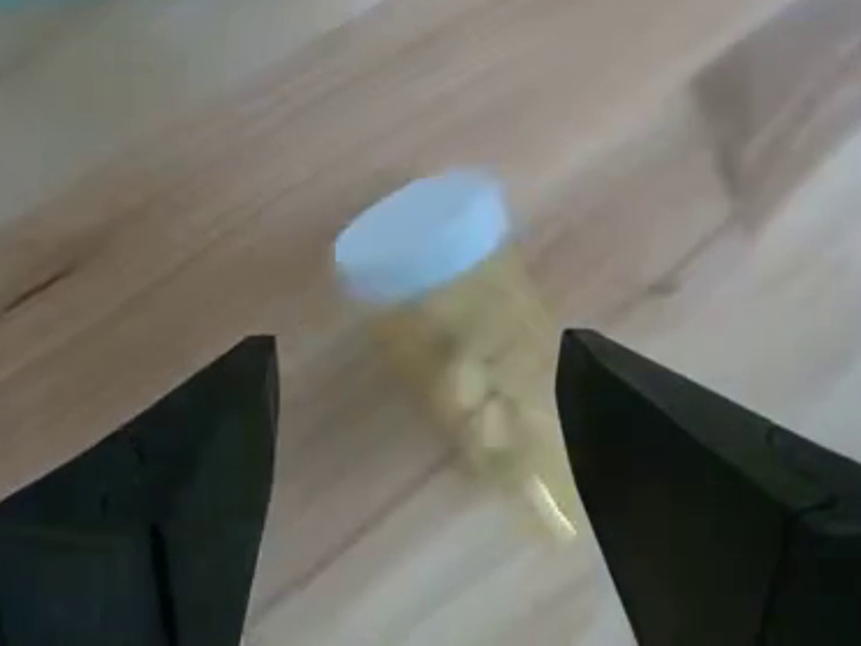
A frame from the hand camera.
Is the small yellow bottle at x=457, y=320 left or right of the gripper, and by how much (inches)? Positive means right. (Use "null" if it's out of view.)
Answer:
0.4
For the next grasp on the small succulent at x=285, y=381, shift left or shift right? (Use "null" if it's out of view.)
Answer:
null
